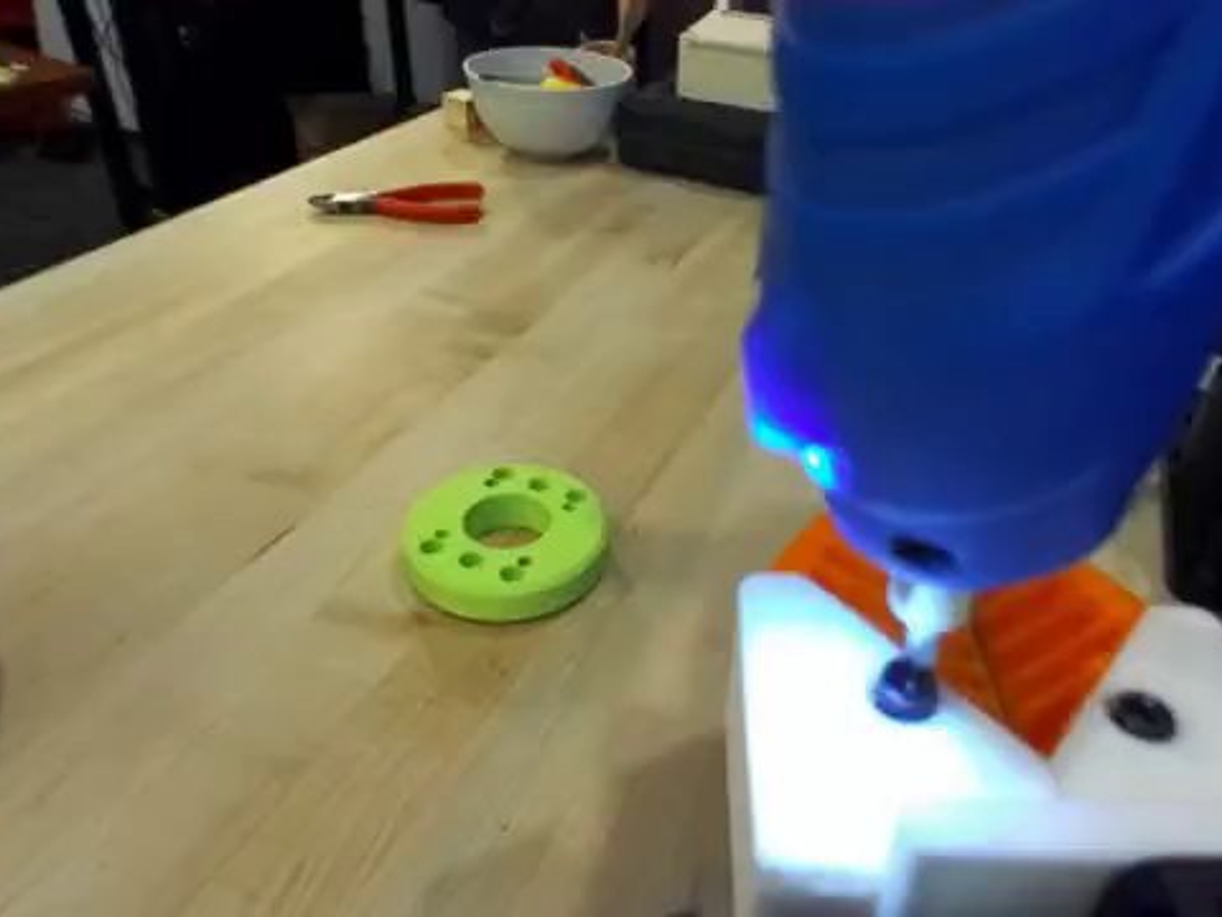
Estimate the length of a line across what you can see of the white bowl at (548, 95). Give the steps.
True size ≈ 12.4 cm
Edges: (474, 103), (617, 103)
Apparent size = 617 - 474 = 143 px
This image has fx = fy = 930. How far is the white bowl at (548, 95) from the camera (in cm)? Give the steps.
Depth = focal length × true size / apparent size = 930 × 12.4 / 143 = 80.6 cm
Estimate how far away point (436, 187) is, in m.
0.748
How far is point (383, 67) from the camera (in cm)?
241.6
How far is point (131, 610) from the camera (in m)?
0.376
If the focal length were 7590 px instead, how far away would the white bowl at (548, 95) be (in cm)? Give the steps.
Depth = focal length × true size / apparent size = 7590 × 12.4 / 143 = 658.2 cm
